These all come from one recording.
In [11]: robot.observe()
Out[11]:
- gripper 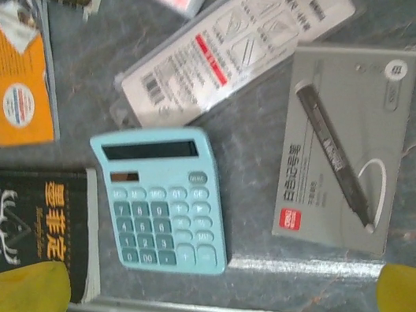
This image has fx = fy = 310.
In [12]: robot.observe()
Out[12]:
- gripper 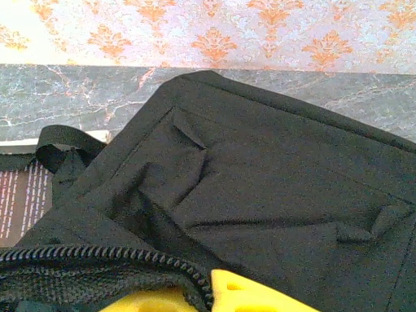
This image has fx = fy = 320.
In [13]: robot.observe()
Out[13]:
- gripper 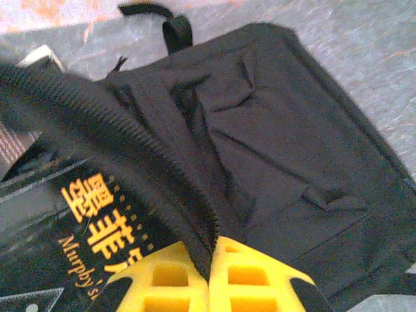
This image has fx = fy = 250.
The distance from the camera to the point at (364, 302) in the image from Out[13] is 32.6 cm.
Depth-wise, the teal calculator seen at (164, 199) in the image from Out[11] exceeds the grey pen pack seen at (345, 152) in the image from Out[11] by 7.4 cm.
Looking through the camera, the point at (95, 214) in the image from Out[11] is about 34.7 cm away.
